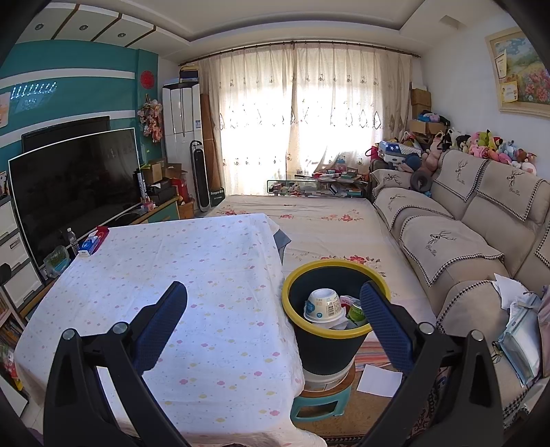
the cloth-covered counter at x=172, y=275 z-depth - 0.40 metres.
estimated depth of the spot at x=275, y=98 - 2.49 metres.
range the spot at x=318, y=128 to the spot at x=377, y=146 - 0.84 metres.
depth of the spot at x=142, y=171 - 1.91 metres.
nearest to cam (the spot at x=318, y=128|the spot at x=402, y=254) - The spot at x=402, y=254.
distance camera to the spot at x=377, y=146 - 2.39 metres.
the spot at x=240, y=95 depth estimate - 2.53 metres.
